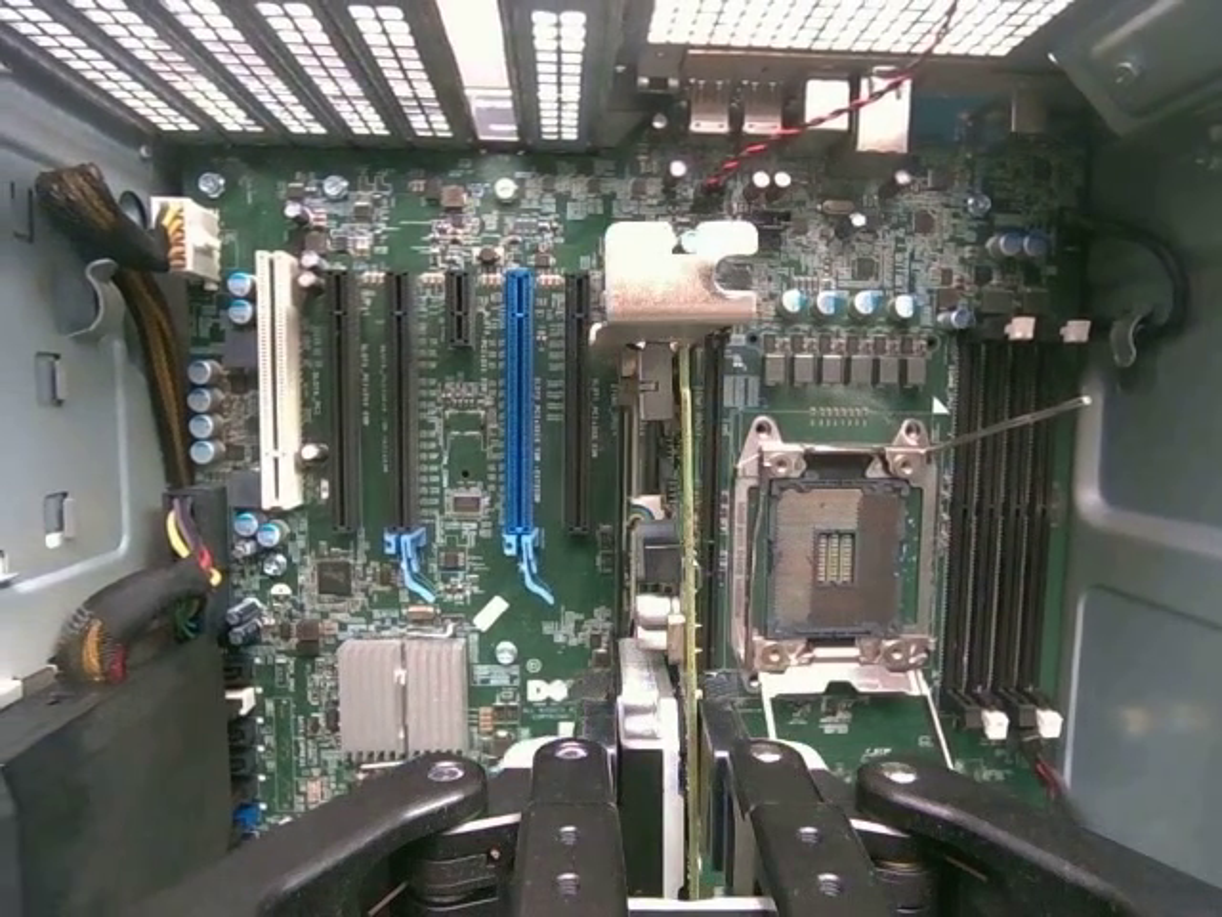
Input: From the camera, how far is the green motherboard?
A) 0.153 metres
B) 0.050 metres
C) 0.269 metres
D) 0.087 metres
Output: C) 0.269 metres
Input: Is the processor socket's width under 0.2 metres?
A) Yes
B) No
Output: A) Yes
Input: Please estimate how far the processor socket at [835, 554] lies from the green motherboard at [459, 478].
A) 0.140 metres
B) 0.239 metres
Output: A) 0.140 metres
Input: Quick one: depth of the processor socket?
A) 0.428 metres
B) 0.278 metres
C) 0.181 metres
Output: B) 0.278 metres
